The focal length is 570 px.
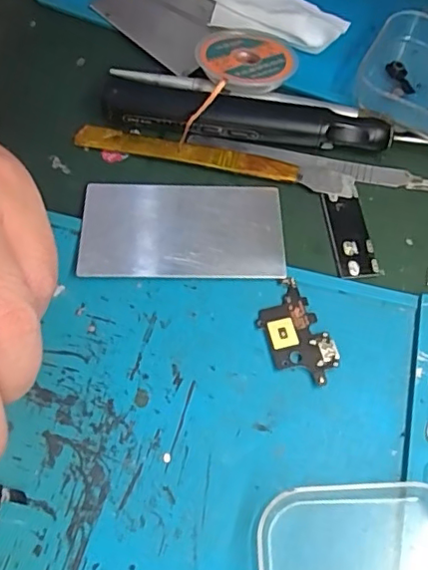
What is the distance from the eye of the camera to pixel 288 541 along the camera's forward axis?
18.3 cm

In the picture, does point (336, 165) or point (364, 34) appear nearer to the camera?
point (336, 165)

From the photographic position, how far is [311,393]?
0.670ft

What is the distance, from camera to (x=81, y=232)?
22.7 cm

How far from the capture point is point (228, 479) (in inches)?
7.57

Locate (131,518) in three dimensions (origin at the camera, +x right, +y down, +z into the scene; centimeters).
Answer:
(-2.7, 7.6, 18.6)

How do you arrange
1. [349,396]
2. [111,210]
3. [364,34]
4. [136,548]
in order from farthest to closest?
[364,34]
[111,210]
[349,396]
[136,548]

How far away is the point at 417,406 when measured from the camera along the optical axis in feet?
0.66

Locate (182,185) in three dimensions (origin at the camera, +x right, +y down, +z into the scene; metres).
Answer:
(-0.013, -0.042, 0.240)

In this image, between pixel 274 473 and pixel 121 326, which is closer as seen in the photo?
pixel 274 473

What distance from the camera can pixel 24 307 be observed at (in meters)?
0.16

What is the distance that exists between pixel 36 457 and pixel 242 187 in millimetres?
132

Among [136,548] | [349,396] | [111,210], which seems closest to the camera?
[136,548]

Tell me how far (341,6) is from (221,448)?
0.732 ft

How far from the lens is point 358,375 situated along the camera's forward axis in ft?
0.68

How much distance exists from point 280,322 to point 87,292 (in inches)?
2.92

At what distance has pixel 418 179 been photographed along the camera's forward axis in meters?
0.24

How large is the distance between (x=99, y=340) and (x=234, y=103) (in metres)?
0.12

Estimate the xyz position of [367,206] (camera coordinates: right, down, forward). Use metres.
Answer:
(0.066, -0.033, 0.241)

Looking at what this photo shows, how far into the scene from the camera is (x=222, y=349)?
21.1 centimetres

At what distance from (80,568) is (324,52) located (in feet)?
0.78

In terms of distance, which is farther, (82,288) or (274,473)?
(82,288)

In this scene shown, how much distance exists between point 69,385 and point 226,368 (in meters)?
0.06
